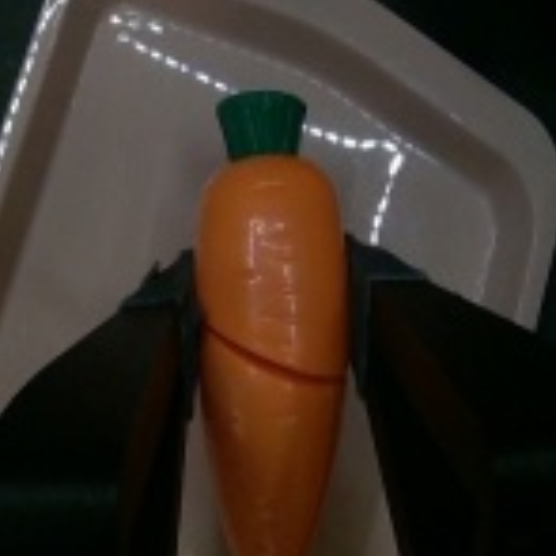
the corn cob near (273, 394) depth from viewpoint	corn cob not found
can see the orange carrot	true
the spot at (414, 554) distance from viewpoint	11.0 centimetres
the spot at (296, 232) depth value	12.3 centimetres
